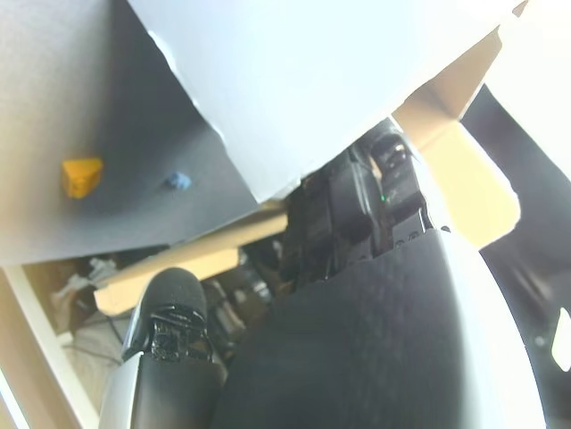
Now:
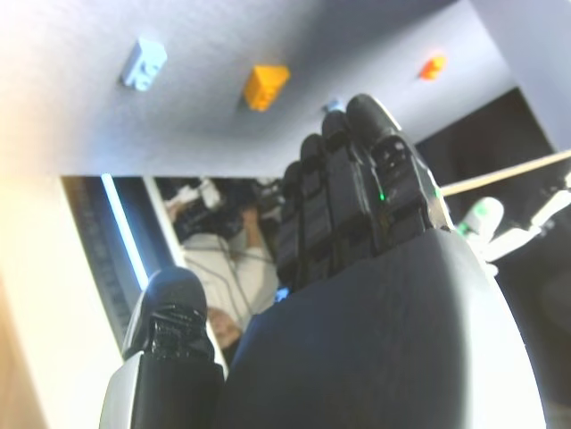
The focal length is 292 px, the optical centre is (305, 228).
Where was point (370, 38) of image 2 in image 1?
[180, 128]
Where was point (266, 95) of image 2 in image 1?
[77, 184]
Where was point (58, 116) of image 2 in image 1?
out of view
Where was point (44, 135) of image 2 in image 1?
out of view
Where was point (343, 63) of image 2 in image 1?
[163, 148]
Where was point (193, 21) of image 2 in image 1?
out of view
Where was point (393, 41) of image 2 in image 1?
[206, 127]
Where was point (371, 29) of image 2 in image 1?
[176, 121]
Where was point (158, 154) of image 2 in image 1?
out of view
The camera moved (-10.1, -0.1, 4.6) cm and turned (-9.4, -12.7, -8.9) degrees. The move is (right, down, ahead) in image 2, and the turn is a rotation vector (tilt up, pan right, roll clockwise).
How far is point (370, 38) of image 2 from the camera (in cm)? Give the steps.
In image 1: (180, 128)
Lens distortion: small
Corrected for the turn = (180, 128) rotated by (9.4, 12.7, 8.9) degrees = (265, 65)
Shift in x = 265 − 370 = -105 px
Pixels from centre = 265 − 305 = -40 px
Depth = (focal length × move right − pixels from centre × move ahead) ÷ shift = (292 × (-10.1) − (-40) × 4.6) ÷ (-105) = (-2949.2 − (-184)) ÷ (-105) = -2765.2 ÷ (-105) = 26.3 cm
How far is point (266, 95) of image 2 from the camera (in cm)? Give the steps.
In image 1: (77, 184)
Lens distortion: small
Corrected for the turn = (77, 184) rotated by (9.4, 12.7, 8.9) degrees = (171, 115)
Shift in x = 171 − 266 = -95 px
Pixels from centre = 171 − 305 = -134 px
Depth = (focal length × move right − pixels from centre × move ahead) ÷ shift = (292 × (-10.1) − (-134) × 4.6) ÷ (-95) = (-2949.2 − (-616.4)) ÷ (-95) = -2332.8 ÷ (-95) = 24.6 cm
